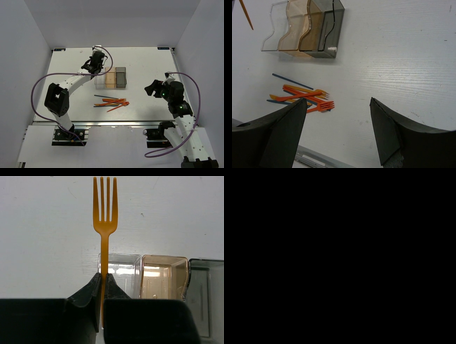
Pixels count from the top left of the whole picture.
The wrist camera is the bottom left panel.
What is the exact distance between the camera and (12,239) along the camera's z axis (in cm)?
34.4

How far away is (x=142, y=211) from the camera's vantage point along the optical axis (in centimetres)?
33.2

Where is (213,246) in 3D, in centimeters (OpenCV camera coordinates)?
(23.5, -3.3, 30.7)

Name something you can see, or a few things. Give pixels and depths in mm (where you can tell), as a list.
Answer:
- orange fork (104, 221): 131 mm
- tan bin (164, 257): 250 mm
- clear bin (120, 255)
- dark grey bin (207, 260): 241 mm

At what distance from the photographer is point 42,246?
335mm

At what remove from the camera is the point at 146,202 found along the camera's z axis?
335 millimetres

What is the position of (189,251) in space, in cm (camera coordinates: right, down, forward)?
(18.2, -2.2, 30.9)

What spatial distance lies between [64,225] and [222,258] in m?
0.37

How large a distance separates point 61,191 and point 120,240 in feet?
0.67

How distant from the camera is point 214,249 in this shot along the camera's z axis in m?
0.30

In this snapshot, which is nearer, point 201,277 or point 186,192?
point 201,277

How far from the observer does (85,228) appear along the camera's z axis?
0.34m

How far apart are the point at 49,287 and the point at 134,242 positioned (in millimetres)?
225

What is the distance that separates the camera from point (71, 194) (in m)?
0.35

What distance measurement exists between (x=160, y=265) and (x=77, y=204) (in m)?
0.25

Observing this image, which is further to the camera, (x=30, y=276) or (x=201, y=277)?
(x=30, y=276)

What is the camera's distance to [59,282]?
0.32m

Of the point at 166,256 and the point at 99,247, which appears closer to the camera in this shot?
the point at 166,256
